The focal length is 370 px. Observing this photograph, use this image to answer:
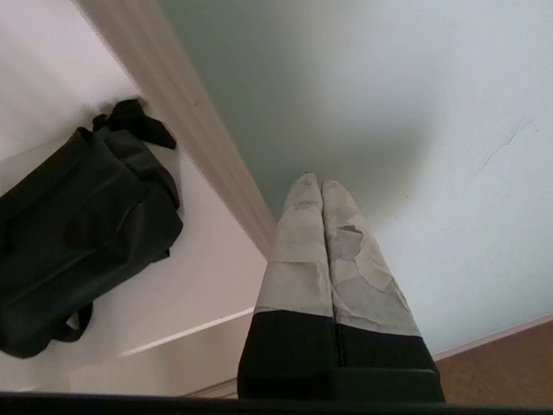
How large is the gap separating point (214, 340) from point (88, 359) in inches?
18.22

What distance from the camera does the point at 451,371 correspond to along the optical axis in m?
0.903

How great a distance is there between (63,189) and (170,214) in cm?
22.6

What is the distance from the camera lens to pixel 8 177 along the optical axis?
2.480 ft

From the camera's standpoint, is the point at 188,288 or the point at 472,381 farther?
the point at 472,381

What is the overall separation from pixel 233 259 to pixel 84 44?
45.2 cm

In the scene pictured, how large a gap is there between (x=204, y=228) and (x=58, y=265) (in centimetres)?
21.2

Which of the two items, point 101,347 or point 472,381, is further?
point 472,381

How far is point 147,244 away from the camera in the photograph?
51.6 cm

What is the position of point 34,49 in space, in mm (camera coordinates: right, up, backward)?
(-405, 264, -621)

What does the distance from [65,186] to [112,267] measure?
0.211m

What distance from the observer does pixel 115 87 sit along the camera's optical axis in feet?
2.330

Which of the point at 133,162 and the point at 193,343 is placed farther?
the point at 193,343

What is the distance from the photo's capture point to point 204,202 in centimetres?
64.7

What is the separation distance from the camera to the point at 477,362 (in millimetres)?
902

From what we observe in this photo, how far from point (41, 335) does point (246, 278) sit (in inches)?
11.02

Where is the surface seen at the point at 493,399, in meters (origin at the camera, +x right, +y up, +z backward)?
(0.518, -0.456, -0.852)

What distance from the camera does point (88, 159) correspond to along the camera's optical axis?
631 mm

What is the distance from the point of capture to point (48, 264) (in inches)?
20.02

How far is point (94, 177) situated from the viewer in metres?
0.590

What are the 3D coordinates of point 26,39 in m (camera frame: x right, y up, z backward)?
(-0.409, 0.275, -0.607)
